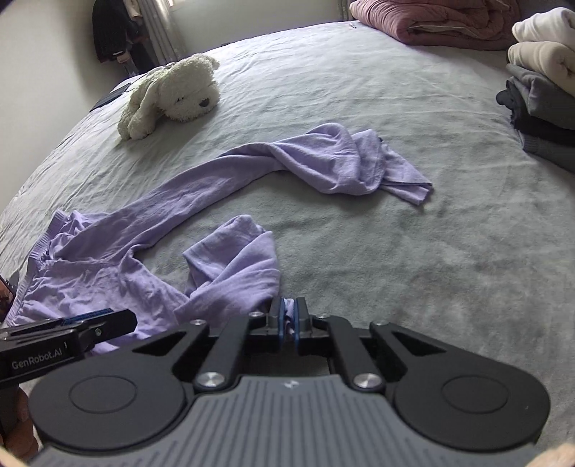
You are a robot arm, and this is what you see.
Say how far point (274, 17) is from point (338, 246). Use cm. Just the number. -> 240
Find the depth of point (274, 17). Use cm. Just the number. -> 169
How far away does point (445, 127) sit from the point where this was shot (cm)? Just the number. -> 28
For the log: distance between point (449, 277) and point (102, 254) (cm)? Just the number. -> 34
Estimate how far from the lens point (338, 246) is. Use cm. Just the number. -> 20
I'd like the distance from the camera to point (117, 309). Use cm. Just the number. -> 21
